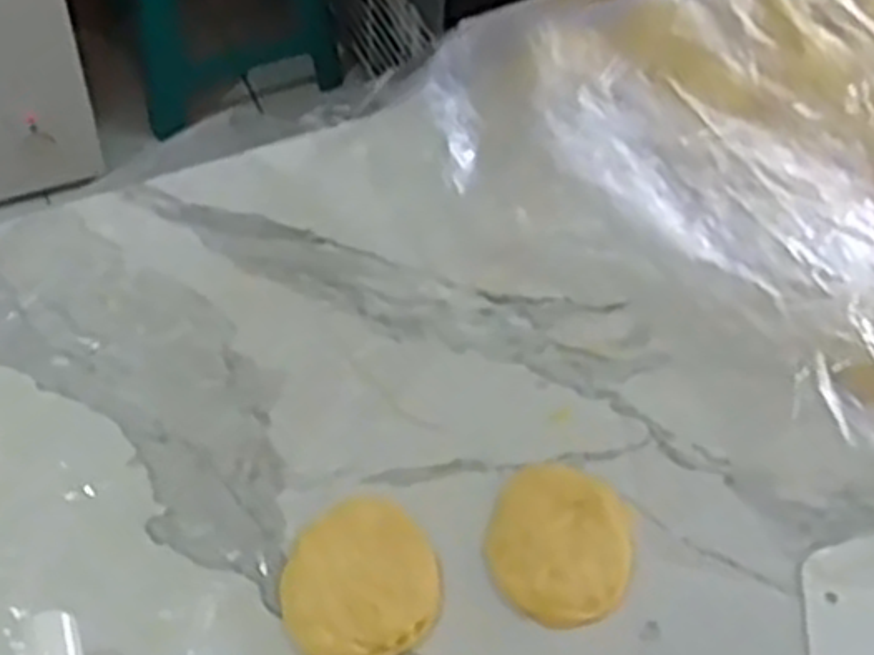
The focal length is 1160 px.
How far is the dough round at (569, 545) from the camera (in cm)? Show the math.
Edge pixels: (559, 463), (559, 629)
Real size ≈ 8.6 cm
Apparent size = 629 - 463 = 166 px
Depth = focal length × real size / apparent size = 1160 × 8.6 / 166 = 60.1 cm
